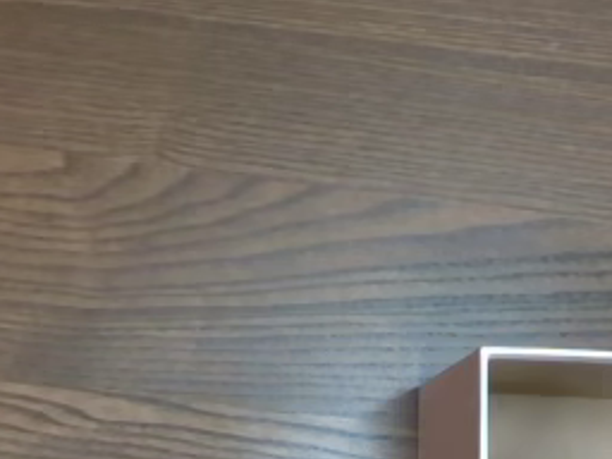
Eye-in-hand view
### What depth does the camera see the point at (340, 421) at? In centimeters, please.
37

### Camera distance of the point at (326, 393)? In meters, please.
0.38

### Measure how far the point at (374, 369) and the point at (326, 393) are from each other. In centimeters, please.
3

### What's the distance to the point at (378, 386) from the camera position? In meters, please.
0.38

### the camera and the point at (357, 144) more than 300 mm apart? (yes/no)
yes

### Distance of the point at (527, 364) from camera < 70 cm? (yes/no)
yes

